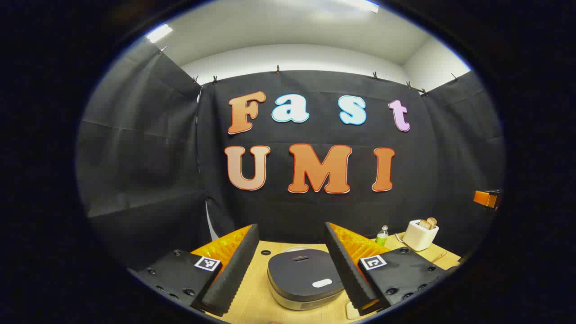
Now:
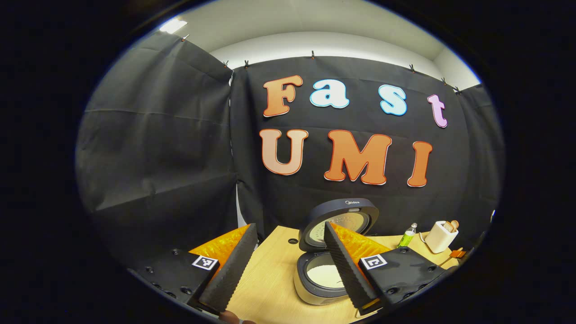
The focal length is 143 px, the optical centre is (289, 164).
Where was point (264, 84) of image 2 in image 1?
[230, 101]
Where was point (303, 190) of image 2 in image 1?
[269, 203]
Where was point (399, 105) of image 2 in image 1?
[358, 115]
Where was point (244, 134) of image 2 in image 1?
[210, 152]
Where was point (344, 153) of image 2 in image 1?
[306, 166]
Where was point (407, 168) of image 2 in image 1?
[371, 174]
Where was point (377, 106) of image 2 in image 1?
[337, 117]
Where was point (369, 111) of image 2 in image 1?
[328, 123]
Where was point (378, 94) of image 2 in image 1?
[337, 106]
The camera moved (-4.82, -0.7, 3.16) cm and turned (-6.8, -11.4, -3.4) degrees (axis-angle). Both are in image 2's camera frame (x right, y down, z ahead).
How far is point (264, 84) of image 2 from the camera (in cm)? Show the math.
In image 1: (230, 101)
Lens distortion: too large to triangulate
Estimated depth ≈ 87.0 cm
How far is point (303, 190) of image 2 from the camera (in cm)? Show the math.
In image 1: (269, 203)
Lens distortion: too large to triangulate
Estimated depth ≈ 87.5 cm
